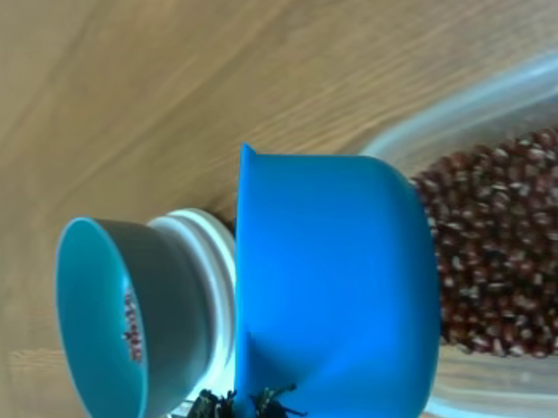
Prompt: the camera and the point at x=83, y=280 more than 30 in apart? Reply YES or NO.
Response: NO.

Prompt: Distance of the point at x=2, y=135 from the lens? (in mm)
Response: Approximately 869 mm.

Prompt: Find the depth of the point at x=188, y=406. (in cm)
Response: Roughly 43.4 cm.

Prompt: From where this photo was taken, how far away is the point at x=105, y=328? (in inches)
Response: Somewhere near 17.7 in.

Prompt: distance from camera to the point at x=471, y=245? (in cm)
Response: 21.4 cm from the camera.

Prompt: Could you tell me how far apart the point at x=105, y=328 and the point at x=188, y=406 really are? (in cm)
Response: Straight line: 10.1 cm.

